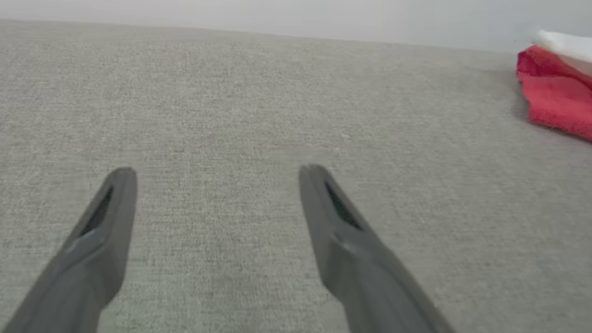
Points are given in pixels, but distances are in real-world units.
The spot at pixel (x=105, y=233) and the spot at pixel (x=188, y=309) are 8.5 cm apart.
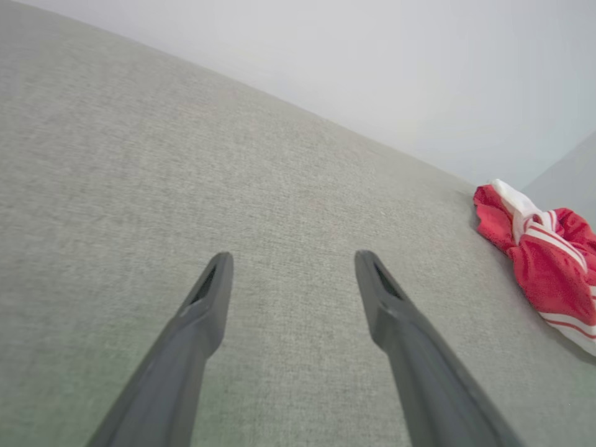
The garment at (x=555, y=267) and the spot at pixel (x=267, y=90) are 42.9 cm apart.
